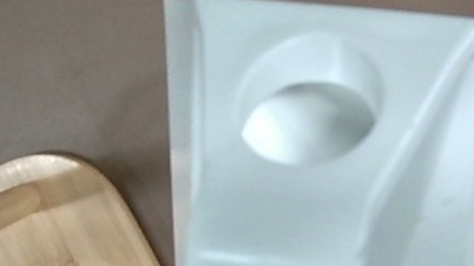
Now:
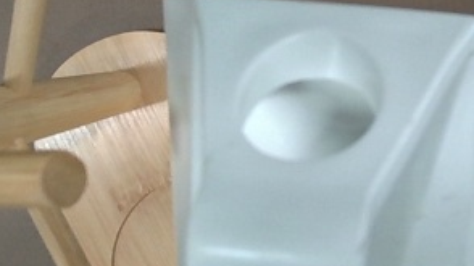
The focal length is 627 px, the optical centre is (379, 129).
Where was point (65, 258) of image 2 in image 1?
out of view
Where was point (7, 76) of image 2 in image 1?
out of view
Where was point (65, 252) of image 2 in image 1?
out of view
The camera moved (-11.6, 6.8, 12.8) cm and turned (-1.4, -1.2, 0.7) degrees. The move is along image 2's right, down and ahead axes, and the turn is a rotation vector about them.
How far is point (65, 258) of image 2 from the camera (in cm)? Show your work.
In image 1: out of view, so can't triangulate
Estimated depth ≈ 21.6 cm
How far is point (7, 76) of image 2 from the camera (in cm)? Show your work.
In image 1: out of view, so can't triangulate
Estimated depth ≈ 22.7 cm
